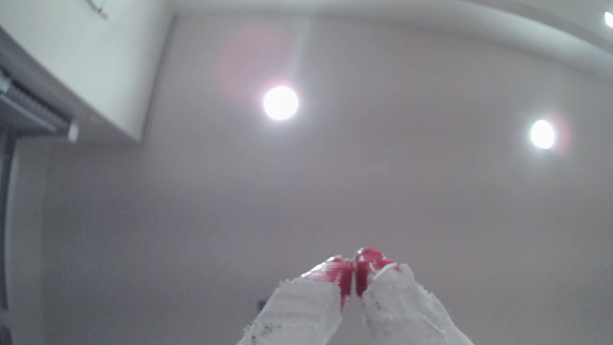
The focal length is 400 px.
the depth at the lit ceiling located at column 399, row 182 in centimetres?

85.0 cm

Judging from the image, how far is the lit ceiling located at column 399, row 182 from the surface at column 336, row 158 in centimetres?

14.6 cm

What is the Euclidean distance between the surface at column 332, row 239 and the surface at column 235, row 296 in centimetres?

24.8 cm

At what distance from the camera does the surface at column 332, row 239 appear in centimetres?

83.0 cm

